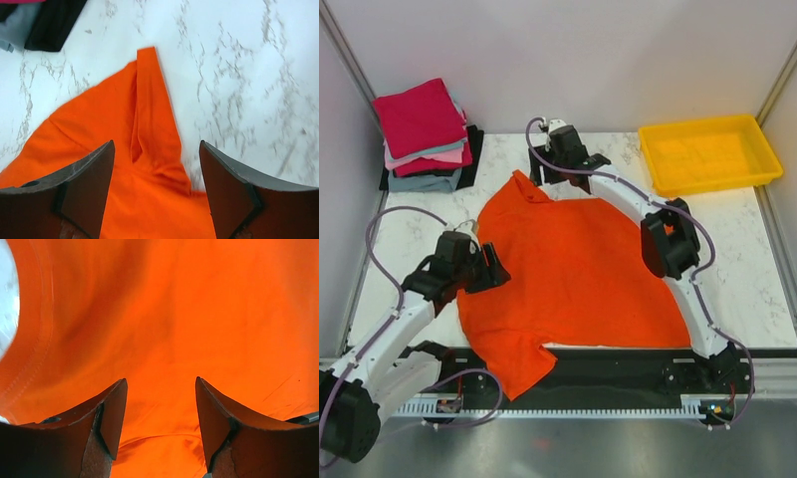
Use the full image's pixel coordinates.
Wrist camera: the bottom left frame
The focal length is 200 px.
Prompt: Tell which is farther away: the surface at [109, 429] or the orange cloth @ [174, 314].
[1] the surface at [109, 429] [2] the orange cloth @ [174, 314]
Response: [2]

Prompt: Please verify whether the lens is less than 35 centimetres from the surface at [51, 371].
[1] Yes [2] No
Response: [1]

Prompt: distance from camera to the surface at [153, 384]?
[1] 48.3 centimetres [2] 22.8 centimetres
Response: [2]

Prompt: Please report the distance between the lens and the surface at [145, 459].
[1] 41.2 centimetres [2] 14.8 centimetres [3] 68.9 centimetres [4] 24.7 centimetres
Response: [4]

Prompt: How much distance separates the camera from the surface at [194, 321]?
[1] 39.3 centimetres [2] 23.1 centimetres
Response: [2]

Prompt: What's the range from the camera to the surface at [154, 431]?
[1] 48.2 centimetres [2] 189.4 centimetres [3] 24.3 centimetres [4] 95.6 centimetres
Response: [3]

